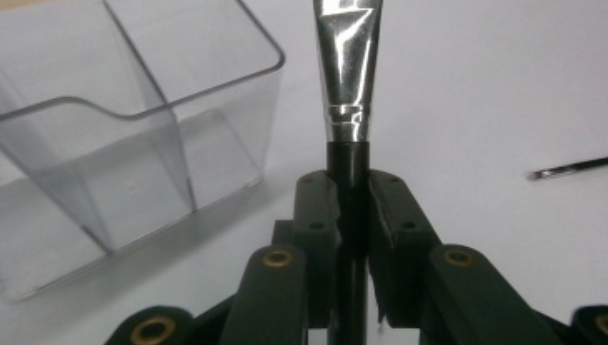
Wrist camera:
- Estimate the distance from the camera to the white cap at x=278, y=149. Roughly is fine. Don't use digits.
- can't see any white cap
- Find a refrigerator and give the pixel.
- refrigerator not found
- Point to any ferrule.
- x=347, y=64
